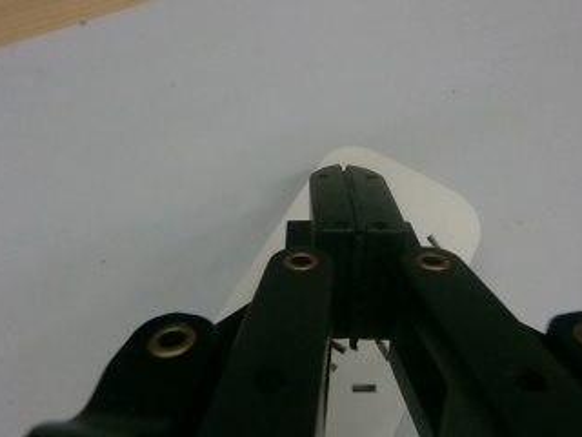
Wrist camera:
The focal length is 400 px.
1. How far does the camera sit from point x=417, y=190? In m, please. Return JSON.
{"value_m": 0.152}
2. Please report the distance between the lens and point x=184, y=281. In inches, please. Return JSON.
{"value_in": 6.8}
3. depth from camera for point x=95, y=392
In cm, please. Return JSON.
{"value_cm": 5.3}
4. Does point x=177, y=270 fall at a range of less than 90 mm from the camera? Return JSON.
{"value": false}
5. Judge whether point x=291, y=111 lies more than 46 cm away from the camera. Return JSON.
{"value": false}
